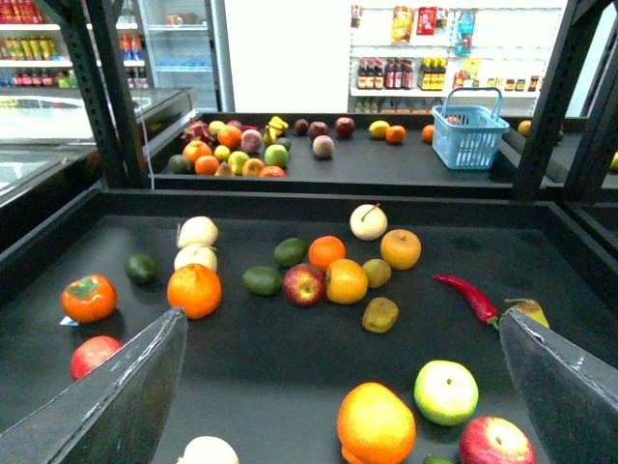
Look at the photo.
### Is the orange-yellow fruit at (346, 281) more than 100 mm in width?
no

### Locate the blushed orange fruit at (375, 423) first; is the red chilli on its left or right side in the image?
right

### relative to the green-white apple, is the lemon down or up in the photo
up

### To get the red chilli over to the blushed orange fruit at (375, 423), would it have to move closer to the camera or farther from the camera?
closer

